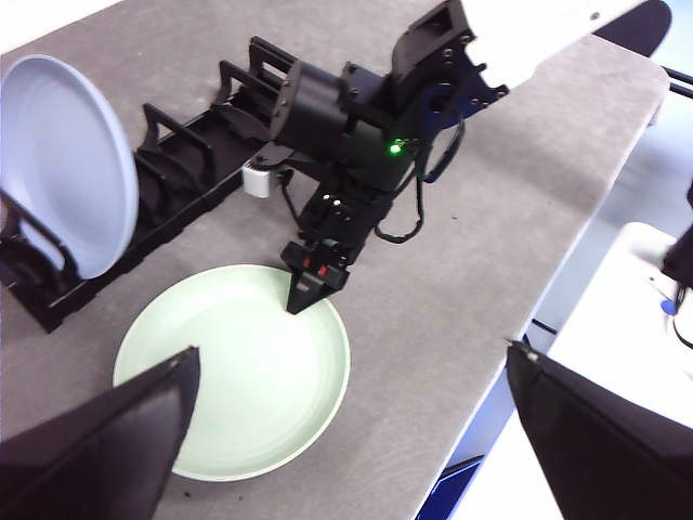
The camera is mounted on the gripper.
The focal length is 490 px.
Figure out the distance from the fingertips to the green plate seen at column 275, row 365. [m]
Around 0.335 m.

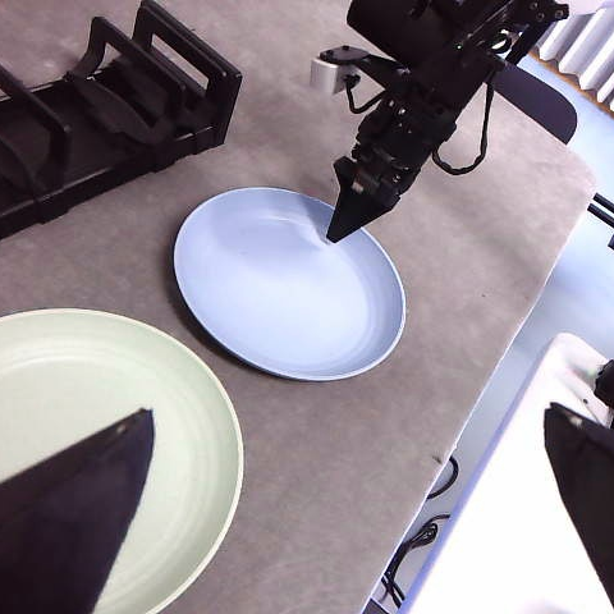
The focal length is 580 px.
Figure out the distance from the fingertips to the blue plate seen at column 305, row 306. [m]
Around 0.363 m.

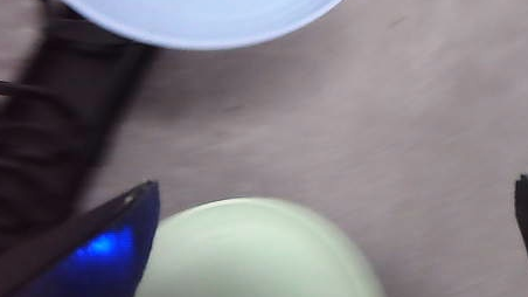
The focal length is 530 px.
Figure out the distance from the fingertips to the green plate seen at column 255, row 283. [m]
Around 0.255 m.

